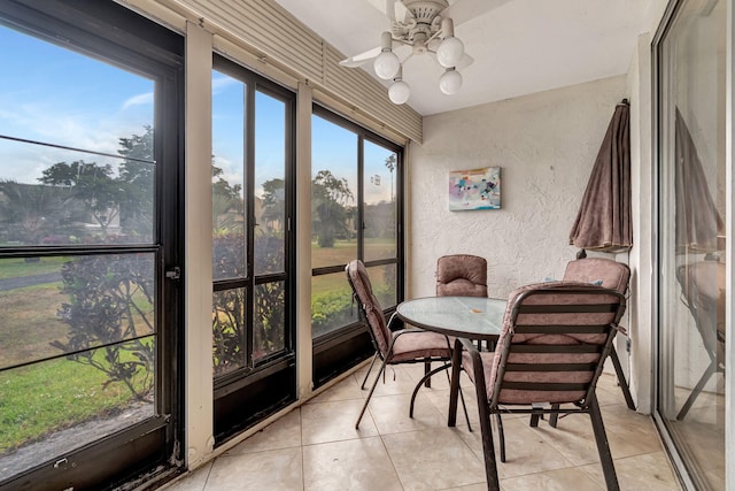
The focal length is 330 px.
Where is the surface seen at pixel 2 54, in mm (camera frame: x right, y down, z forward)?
(-1339, -700, 1221)

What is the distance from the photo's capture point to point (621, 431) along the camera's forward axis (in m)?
2.06

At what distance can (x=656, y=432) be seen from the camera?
2.05 metres

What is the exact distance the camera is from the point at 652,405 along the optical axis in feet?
7.32

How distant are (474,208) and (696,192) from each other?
78.6 inches

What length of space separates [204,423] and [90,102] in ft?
5.37

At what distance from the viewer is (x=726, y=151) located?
1.17 meters

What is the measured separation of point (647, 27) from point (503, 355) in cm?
246

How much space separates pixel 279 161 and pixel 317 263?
35.1 inches

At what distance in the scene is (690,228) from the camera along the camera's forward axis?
65.7 inches

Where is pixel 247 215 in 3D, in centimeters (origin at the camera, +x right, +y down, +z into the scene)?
(-76, -19, 210)

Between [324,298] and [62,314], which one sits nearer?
[62,314]

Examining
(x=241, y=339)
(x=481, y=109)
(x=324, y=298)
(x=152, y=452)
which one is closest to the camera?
(x=152, y=452)

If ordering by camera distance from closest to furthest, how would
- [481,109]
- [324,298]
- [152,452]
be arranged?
[152,452], [324,298], [481,109]

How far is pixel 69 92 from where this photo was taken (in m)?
1.38

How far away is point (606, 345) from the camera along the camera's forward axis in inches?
53.7

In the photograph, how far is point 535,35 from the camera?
2.32 metres

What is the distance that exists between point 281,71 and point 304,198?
2.80 feet

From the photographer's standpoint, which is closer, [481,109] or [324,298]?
[324,298]

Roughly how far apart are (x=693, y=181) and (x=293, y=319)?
244 centimetres

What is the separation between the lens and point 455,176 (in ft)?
12.0

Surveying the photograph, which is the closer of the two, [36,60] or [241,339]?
[36,60]

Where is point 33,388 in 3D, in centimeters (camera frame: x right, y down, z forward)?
(-129, 55, 128)
